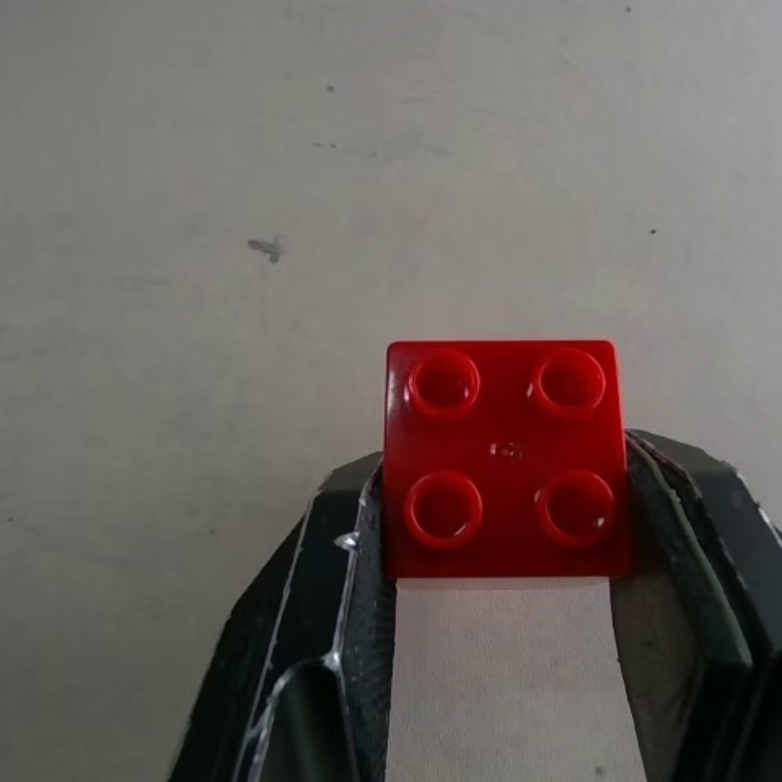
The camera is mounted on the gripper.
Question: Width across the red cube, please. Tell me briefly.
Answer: The red cube has a width of 3.1 centimeters.

